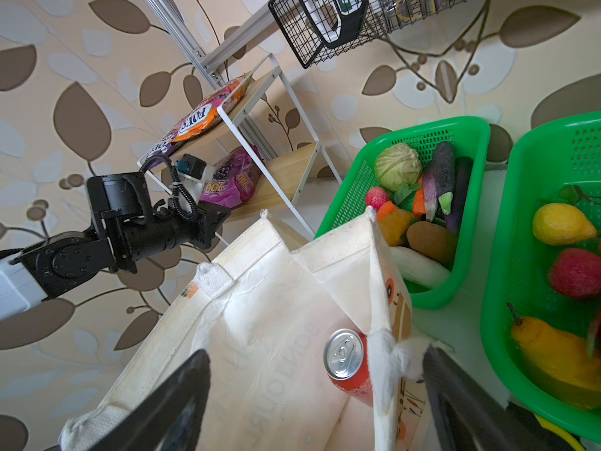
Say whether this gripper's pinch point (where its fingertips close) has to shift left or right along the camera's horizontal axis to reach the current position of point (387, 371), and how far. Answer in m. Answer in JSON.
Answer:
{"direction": "right", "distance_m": 0.038}

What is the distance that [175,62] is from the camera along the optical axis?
0.710m

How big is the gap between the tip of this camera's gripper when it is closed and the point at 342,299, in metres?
0.138

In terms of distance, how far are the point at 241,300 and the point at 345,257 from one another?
14.6 cm

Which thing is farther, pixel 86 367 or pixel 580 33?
pixel 86 367

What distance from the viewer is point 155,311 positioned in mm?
725

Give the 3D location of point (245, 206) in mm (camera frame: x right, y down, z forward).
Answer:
(-126, -43, 603)

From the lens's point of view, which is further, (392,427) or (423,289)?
(423,289)

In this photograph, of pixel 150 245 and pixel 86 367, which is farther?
pixel 86 367

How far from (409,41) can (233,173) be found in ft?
1.432

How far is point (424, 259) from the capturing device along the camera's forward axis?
38.1 centimetres

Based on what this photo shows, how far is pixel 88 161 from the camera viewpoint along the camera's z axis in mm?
609

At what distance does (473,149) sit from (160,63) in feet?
2.551

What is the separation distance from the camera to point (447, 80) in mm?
428

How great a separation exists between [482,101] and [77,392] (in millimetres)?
1033

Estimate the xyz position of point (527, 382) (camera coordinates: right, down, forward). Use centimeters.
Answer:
(20.0, 13.0, 21.1)

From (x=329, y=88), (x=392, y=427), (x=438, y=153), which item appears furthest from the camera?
(x=329, y=88)

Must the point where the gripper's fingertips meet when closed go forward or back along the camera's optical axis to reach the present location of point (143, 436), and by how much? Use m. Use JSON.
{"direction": "back", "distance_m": 0.032}

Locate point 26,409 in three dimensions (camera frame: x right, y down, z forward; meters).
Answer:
(-0.568, 0.358, 0.579)

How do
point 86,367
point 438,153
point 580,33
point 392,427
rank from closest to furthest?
1. point 392,427
2. point 580,33
3. point 438,153
4. point 86,367

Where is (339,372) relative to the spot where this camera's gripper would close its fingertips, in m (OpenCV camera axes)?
(0.040, 0.111, 0.198)

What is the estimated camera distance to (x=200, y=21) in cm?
64.4

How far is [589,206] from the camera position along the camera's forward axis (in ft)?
1.073

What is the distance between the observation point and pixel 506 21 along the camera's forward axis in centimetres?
33.4

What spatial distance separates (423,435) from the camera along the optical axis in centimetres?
30.2

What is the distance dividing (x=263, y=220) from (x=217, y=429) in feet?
0.727

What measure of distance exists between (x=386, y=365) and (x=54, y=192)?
2.421ft
